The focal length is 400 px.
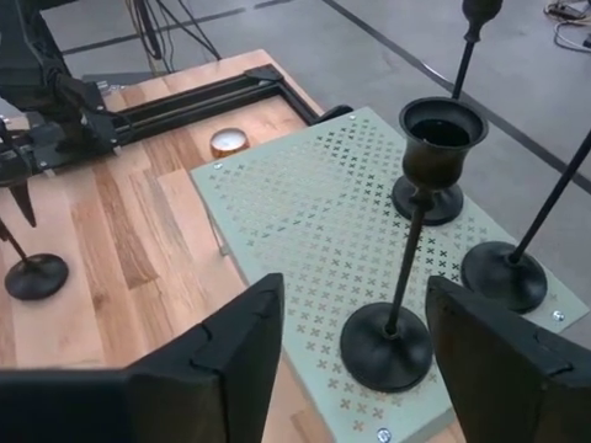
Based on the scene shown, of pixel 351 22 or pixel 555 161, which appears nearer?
pixel 555 161

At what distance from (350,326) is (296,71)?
2.319 metres

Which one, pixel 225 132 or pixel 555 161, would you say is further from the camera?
pixel 555 161

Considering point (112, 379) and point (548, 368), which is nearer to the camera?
point (112, 379)

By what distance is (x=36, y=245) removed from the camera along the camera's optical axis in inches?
22.16

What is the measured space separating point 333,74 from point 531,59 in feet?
4.289

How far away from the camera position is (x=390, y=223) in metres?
0.372

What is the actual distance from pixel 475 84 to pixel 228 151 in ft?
7.143

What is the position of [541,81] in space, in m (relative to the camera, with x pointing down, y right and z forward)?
(-0.843, 1.481, 2.320)

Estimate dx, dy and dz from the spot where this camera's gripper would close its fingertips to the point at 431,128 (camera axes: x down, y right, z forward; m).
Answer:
(-0.056, 0.038, 0.048)

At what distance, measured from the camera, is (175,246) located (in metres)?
0.552

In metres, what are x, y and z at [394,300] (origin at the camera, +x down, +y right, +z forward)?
(0.049, 0.061, 0.242)

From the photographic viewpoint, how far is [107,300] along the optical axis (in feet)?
1.652

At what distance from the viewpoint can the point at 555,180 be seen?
5.894 ft

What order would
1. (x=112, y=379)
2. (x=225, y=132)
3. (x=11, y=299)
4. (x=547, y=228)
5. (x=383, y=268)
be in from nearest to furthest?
(x=112, y=379)
(x=383, y=268)
(x=11, y=299)
(x=225, y=132)
(x=547, y=228)

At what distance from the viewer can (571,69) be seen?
7.871 ft

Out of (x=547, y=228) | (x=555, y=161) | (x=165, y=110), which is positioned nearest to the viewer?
(x=165, y=110)

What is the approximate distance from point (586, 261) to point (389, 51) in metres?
1.710

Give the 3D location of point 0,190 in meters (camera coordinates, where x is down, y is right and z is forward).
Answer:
(-0.048, -0.452, 0.635)

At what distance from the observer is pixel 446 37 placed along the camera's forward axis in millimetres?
2643

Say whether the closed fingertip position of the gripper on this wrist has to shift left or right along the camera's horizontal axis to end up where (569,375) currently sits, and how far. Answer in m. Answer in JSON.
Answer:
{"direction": "right", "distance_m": 0.023}

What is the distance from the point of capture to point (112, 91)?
2.567 feet

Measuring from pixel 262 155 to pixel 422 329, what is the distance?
0.246 m

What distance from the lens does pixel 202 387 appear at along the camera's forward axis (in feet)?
0.175

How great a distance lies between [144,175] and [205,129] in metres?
0.136

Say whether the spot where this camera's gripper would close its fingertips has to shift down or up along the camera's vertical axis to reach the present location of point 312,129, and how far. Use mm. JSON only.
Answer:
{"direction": "up", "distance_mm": 124}

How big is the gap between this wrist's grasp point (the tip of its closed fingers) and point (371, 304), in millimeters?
210
